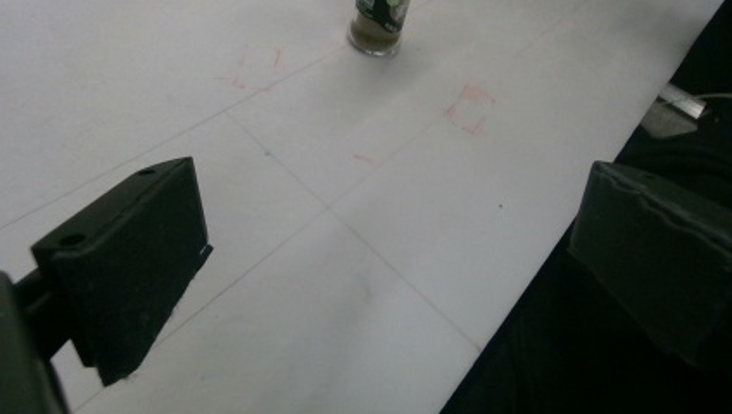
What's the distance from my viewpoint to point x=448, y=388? Around 6.5 in
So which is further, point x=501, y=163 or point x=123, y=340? Point x=501, y=163
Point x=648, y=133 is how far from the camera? Around 11.9 in
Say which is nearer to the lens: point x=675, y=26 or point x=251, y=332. Point x=251, y=332
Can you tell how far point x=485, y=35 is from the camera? Around 12.5 in
